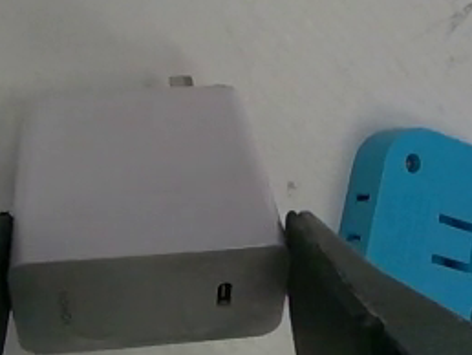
Question: Hey, how wide's the white-grey plug adapter at pixel <147, 244>? Measure in mm. Roughly is fine. Write numbers in words.
Answer: fifty-one millimetres

Question: Estimate the true distance between the white-grey plug adapter at pixel <147, 244> and the blue adapter at pixel <427, 211>. Measure in mm. Roughly is fine. Write numbers in words.
Answer: one hundred fourteen millimetres

Question: Of the white-grey plug adapter at pixel <147, 244> and the blue adapter at pixel <427, 211>, which sits deeper in the scene?
Answer: the blue adapter

